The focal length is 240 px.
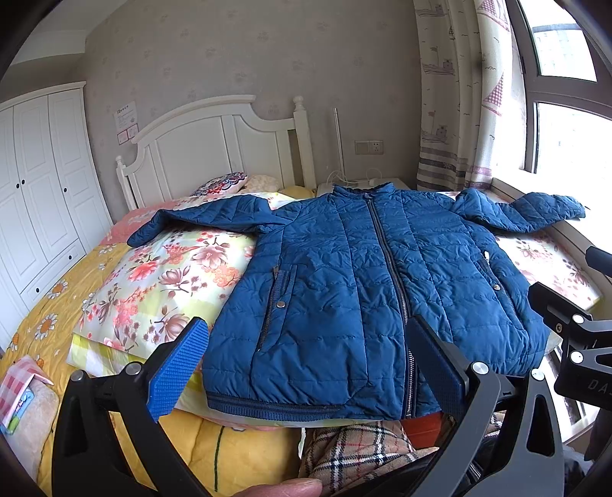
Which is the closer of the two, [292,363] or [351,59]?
[292,363]

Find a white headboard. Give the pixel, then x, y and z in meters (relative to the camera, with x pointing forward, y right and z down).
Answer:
(214, 149), at (1.343, -0.599, -0.664)

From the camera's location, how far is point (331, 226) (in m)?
0.55

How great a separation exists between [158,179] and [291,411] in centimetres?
183.2

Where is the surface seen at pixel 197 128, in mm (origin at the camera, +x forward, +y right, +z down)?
(1265, -717, -808)

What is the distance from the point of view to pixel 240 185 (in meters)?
1.22

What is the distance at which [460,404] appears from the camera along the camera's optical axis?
55mm

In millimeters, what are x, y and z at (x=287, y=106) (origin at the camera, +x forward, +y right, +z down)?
(1215, -122, -870)

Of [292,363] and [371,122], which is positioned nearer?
[292,363]

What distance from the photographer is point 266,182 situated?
4.274ft

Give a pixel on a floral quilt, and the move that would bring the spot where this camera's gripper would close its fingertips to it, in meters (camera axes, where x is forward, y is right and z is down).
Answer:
[161,283], offset (0.262, -0.283, 0.025)

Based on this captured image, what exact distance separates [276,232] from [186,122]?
129.4cm

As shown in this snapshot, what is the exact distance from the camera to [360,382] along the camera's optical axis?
223 millimetres

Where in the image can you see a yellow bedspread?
(57, 302)

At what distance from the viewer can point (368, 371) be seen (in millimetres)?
229

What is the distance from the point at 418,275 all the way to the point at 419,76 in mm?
1384

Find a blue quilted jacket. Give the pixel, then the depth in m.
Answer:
[367,283], 0.353 m

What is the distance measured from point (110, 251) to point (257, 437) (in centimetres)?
142.8

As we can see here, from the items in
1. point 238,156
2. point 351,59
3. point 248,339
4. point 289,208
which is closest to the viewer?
point 248,339

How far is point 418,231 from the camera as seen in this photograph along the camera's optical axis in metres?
0.46

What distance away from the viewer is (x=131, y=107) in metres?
1.20
